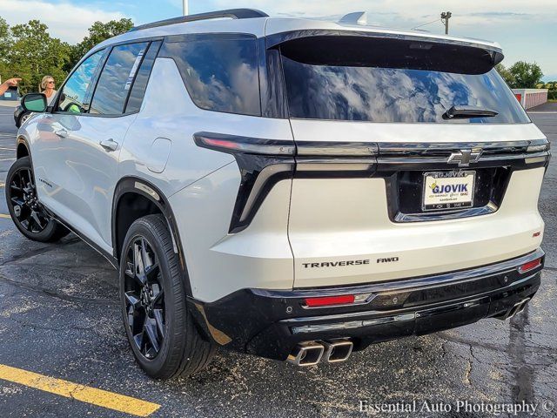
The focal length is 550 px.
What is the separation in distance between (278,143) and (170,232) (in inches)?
33.6

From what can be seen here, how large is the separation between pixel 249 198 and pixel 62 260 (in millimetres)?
3382

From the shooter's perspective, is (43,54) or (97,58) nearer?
(97,58)

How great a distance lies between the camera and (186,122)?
2602 mm

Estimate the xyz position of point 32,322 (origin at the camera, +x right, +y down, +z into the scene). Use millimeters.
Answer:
(-1635, 755, 3631)

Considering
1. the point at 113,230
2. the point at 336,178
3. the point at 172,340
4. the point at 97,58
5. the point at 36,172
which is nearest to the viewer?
the point at 336,178

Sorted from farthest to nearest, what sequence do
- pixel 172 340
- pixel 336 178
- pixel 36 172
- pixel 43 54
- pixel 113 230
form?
1. pixel 43 54
2. pixel 36 172
3. pixel 113 230
4. pixel 172 340
5. pixel 336 178

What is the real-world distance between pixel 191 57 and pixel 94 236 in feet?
5.27

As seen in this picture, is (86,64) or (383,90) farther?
(86,64)

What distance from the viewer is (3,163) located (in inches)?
428

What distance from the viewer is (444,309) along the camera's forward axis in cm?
252

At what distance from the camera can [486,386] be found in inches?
115

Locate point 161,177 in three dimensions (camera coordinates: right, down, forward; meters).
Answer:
(-0.57, -0.15, 2.66)

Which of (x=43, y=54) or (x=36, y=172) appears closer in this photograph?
(x=36, y=172)

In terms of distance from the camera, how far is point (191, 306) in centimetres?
253

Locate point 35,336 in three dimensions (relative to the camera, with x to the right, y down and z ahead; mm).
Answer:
(-1530, 802, 3436)

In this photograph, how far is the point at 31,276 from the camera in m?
4.53

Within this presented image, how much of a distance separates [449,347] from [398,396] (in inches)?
28.2

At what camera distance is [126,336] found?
130 inches

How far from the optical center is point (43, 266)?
15.8 ft

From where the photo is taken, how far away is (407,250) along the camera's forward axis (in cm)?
237

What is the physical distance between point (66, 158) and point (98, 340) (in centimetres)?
146

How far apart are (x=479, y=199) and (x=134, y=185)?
70.0 inches
